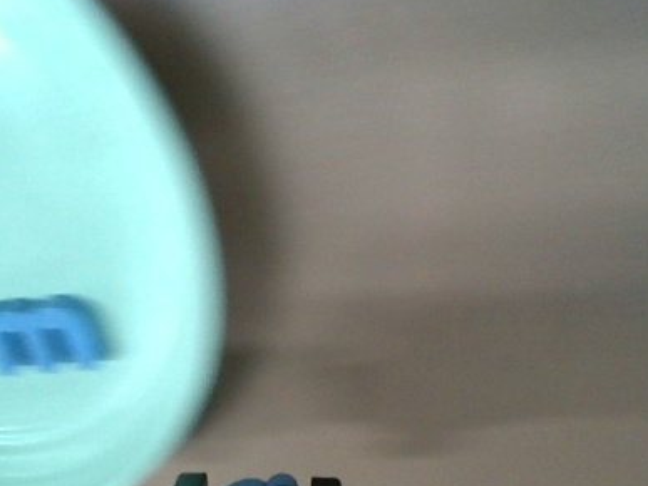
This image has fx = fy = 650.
For my depth test, please say which of point column 471, row 158 and point column 101, row 49 is the farther object.
a: point column 101, row 49 b: point column 471, row 158
=> b: point column 471, row 158
Estimate depth: point column 230, row 96.
a: 16.9 centimetres b: 28.5 centimetres
=> a: 16.9 centimetres
Please report the distance between the lens and point column 161, row 476.
a: 22.8 centimetres b: 43.8 centimetres
=> a: 22.8 centimetres
Say the depth of point column 15, row 143.
a: 17.6 centimetres b: 9.8 centimetres
=> a: 17.6 centimetres
